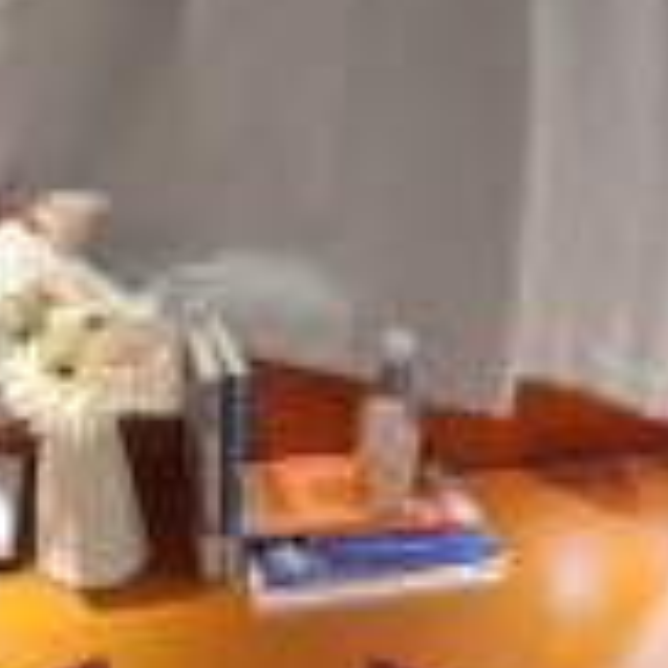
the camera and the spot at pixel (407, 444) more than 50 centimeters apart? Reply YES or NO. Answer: YES
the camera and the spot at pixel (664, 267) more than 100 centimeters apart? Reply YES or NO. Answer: NO
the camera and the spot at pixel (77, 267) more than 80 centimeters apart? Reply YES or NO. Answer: NO
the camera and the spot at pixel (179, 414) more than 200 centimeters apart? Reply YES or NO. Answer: NO
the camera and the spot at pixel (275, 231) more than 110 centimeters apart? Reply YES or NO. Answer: NO
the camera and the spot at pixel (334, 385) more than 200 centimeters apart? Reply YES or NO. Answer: NO
